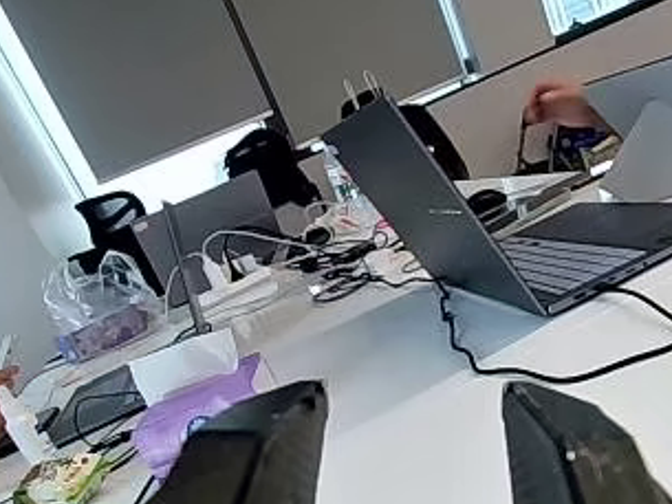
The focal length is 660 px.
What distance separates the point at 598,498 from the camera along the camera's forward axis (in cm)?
6.0

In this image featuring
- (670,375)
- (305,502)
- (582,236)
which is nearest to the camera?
(305,502)

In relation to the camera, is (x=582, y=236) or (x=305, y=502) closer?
(x=305, y=502)

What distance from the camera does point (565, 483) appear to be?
0.063 m

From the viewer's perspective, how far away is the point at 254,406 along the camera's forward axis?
8.4cm

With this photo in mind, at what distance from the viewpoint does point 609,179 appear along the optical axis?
2.780 feet

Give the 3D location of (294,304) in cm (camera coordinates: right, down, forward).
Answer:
(-6.7, 8.7, 110.6)

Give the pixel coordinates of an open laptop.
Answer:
(558, 263)

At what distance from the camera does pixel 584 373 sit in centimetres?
46.1

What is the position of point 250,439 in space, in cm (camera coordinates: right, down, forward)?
(-1.0, 2.1, 7.5)

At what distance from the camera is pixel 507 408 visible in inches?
3.52

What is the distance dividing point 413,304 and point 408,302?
0.067 ft

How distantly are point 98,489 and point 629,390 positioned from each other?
0.525 meters

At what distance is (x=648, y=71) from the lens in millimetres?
798

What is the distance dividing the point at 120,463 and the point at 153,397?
0.431ft

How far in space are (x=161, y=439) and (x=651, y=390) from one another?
1.367ft

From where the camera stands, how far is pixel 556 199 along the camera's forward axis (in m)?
0.999
